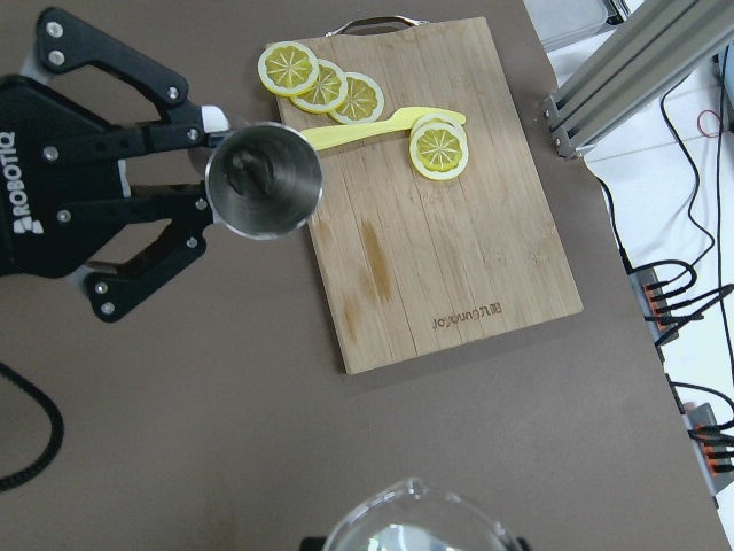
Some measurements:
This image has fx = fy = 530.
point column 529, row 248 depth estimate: 20.3 inches
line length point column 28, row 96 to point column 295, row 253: 11.9 inches
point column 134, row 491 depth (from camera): 16.8 inches
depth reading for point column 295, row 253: 19.4 inches
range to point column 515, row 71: 22.4 inches
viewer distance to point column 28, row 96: 8.0 inches
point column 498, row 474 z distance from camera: 19.0 inches
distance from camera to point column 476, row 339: 19.2 inches
